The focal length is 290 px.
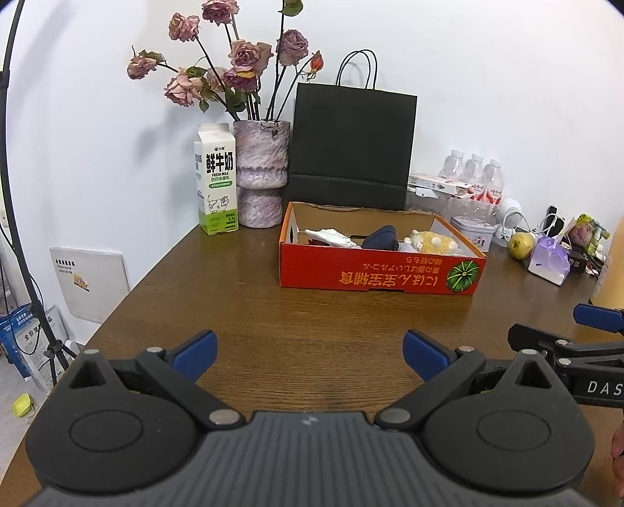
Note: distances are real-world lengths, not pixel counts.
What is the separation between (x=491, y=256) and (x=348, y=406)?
56.0cm

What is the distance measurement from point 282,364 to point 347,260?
0.574 feet

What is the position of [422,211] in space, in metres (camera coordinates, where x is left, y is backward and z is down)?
(-0.256, -0.626, -0.112)

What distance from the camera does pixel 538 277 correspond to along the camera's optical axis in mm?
512

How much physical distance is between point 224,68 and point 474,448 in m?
0.71

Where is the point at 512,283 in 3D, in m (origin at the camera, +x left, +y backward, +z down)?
(-0.406, -0.484, 0.046)

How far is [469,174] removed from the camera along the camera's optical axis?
0.66 metres

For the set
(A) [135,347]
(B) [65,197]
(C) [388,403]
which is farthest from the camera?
(B) [65,197]

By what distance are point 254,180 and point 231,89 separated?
0.674 feet

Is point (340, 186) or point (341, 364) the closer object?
point (341, 364)

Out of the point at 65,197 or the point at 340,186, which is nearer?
the point at 340,186

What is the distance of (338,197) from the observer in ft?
2.00

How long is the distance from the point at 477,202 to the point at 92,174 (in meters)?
1.13

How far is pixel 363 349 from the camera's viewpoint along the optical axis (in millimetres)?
318

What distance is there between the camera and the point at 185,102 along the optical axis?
16.89 inches

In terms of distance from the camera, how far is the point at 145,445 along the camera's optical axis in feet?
0.14

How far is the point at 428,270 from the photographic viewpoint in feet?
1.35

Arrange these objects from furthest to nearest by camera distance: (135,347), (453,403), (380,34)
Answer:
(380,34), (135,347), (453,403)

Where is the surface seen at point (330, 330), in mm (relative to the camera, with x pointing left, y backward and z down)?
(-24, -348, 85)

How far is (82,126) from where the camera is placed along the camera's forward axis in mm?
630

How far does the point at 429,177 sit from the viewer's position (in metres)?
0.62

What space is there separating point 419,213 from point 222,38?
2.121 ft

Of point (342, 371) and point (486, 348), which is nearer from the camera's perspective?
point (342, 371)
